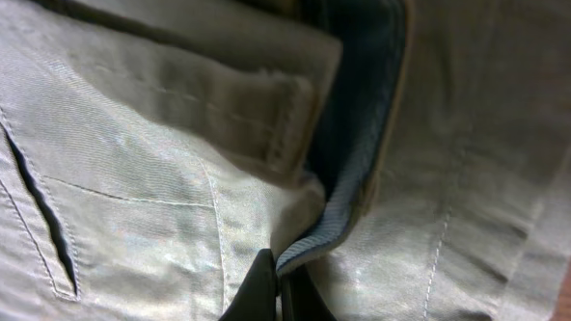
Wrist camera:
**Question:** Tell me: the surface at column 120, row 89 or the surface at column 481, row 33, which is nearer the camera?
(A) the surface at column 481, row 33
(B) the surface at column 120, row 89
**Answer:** A

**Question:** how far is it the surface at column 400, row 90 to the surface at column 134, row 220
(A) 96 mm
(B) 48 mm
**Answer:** A

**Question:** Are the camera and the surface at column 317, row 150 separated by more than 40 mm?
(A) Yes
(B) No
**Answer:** A

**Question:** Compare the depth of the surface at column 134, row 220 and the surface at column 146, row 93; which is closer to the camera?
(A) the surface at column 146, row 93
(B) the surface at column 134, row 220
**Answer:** A

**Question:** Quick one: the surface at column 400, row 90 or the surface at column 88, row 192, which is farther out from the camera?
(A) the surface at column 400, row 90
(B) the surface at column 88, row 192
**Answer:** B

